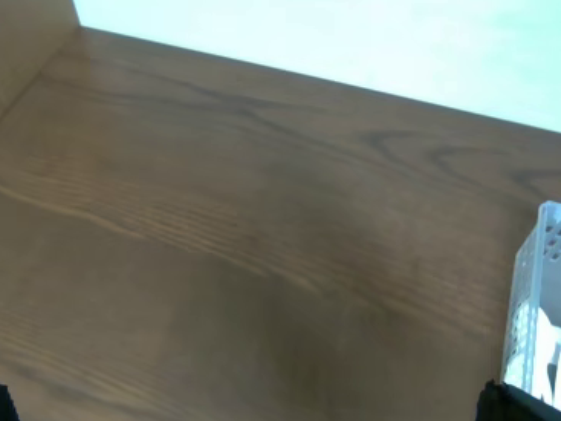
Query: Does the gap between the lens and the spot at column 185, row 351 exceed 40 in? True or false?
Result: False.
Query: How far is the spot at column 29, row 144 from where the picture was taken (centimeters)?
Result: Roughly 67.5 cm.
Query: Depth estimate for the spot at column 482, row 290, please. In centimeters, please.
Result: Roughly 58.0 cm.
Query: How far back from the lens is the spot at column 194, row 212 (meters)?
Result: Roughly 0.623 m.
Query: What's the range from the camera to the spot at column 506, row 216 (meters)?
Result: Roughly 0.641 m.
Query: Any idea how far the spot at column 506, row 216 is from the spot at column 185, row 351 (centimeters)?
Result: Roughly 42.6 cm.
